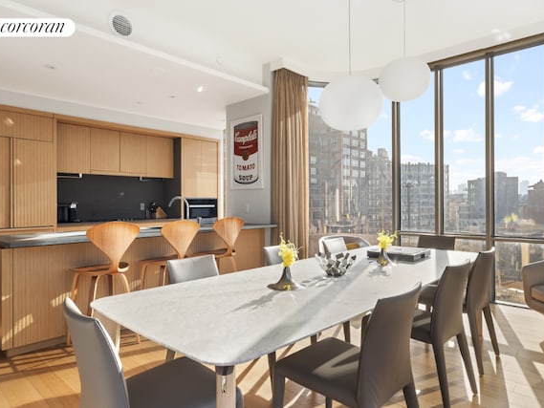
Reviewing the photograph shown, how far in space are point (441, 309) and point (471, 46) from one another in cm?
346

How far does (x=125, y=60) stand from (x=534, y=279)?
14.1 feet

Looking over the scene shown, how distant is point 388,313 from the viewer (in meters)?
1.29

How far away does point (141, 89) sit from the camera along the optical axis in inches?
180

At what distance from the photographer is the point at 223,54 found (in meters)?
4.25

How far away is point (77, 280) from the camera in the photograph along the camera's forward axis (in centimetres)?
296

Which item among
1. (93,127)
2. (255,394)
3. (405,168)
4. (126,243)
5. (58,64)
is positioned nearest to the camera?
(255,394)

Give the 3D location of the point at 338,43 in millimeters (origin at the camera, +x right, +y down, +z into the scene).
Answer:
(756, -1811, 4134)

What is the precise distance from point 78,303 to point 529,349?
366cm

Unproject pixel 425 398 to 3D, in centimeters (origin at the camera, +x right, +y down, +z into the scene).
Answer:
(90, 115, 215)

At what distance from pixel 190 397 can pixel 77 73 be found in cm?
384

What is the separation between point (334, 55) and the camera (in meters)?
4.48

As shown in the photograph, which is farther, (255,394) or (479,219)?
(479,219)

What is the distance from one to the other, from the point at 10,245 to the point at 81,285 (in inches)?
28.0

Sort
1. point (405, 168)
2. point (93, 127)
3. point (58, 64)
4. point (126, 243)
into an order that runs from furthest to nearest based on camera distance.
point (93, 127), point (405, 168), point (58, 64), point (126, 243)

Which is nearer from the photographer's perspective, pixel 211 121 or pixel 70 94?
pixel 70 94

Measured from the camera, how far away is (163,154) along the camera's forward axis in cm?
663

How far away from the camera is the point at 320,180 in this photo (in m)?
5.05

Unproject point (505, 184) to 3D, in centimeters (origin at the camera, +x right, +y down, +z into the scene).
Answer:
(261, -21, 407)

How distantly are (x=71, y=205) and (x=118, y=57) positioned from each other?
9.87 feet

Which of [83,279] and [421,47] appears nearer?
[83,279]

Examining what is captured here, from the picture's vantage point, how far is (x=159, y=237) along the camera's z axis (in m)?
3.68

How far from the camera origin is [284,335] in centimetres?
124
